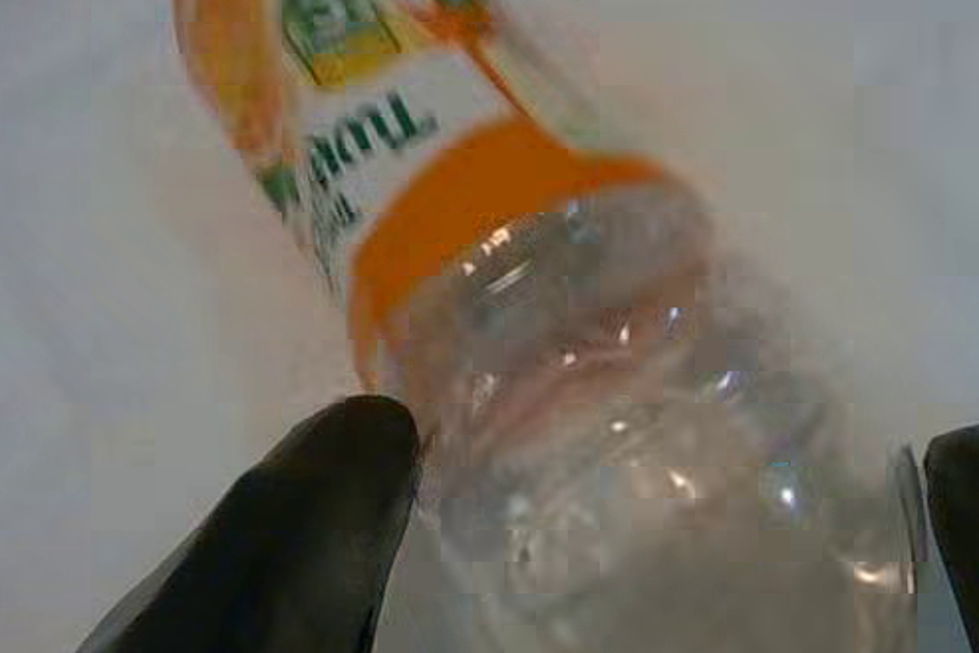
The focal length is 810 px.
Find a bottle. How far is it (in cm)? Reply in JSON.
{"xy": [668, 519], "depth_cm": 9.9}
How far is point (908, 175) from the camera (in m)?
0.150
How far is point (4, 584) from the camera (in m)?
0.132
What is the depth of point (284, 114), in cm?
11.9
